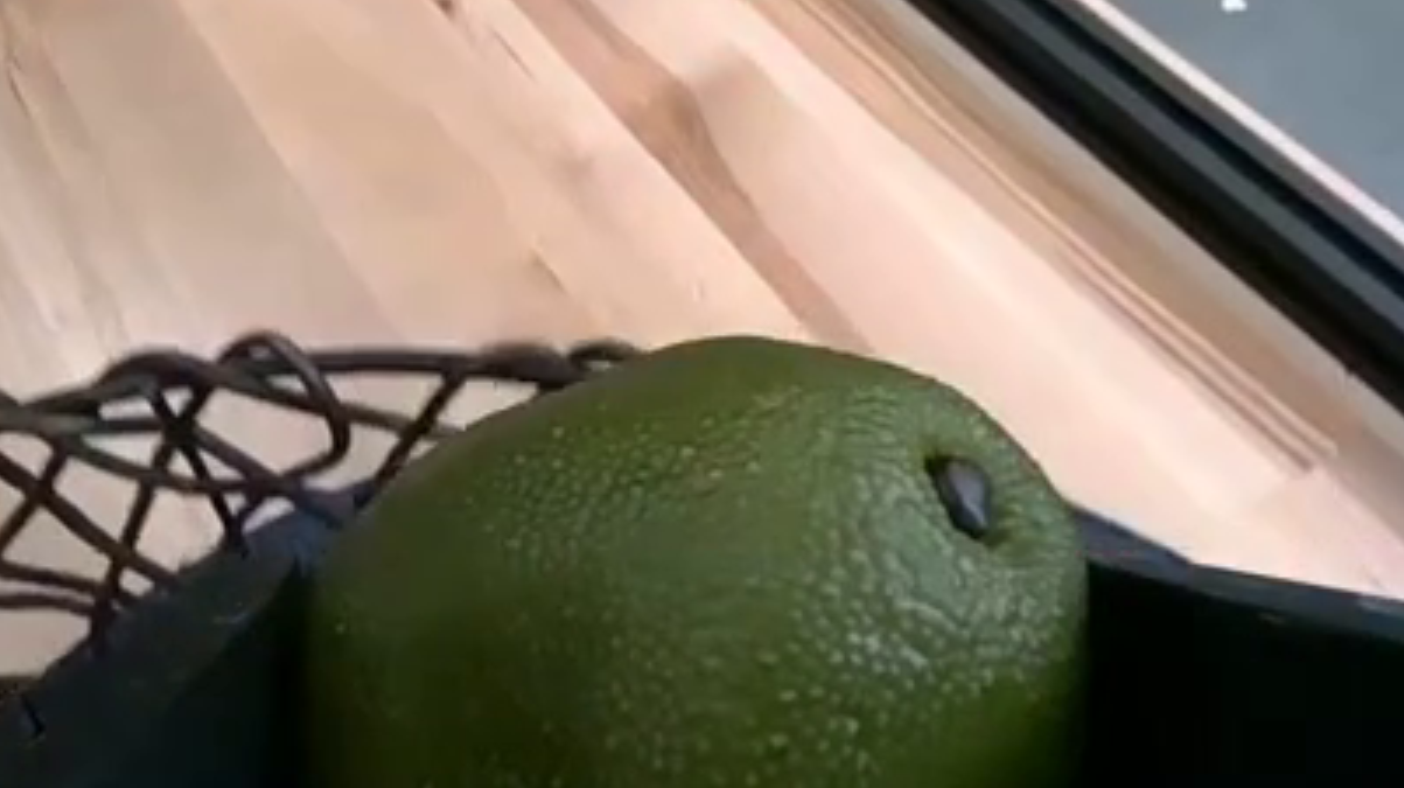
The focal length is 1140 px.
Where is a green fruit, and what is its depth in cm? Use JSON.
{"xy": [698, 611], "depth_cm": 7.8}
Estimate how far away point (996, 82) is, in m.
0.32
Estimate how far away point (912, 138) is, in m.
0.31
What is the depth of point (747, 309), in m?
0.29
